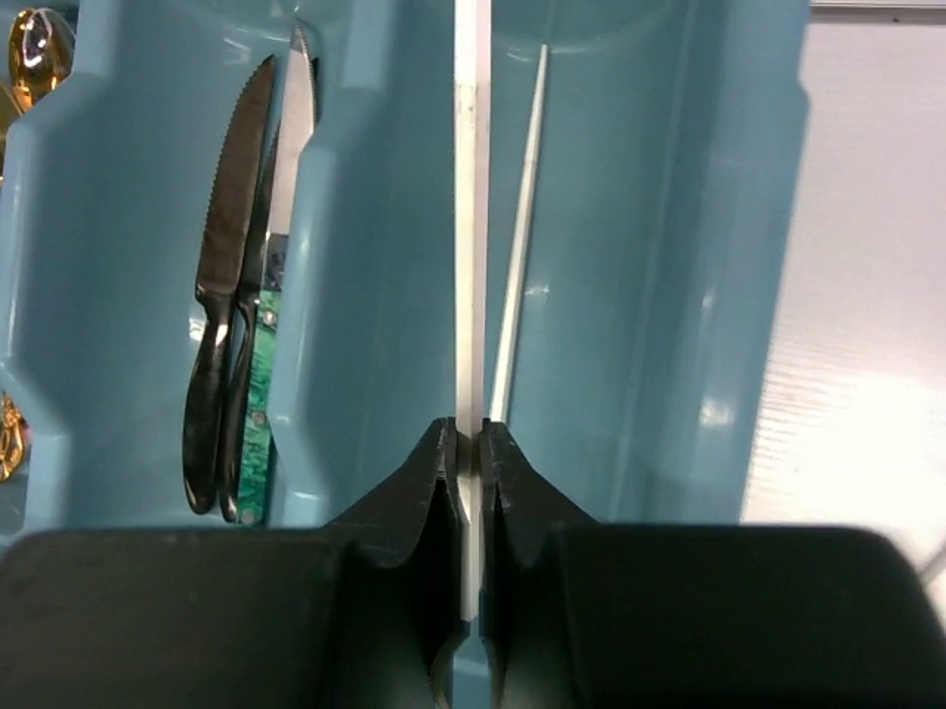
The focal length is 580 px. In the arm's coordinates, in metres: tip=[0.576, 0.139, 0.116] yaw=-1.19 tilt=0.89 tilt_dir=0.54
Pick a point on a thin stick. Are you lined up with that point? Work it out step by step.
Thin stick: pixel (529, 163)
Where the gripper would land, going straight down: (467, 433)
Offset right in the image ≈ 0.007 m
Offset up in the image ≈ 0.101 m
Image right, in the arm's axes = (cos(yaw), sin(yaw)) = (cos(-1.19), sin(-1.19)) = (0.372, -0.928)
Image up, in the arm's axes = (-sin(yaw), cos(yaw)) = (0.928, 0.372)
Move = offset right × image right + offset up × image up = 0.007 × (0.372, -0.928) + 0.101 × (0.928, 0.372) = (0.096, 0.031) m
Goal = tip + move = (0.576, 0.139) + (0.096, 0.031) = (0.672, 0.170) m
Distance to move = √(0.096² + 0.031²) = 0.101 m
Lined up (within 0.02 m)? 0.101 ≥ 0.02, so no
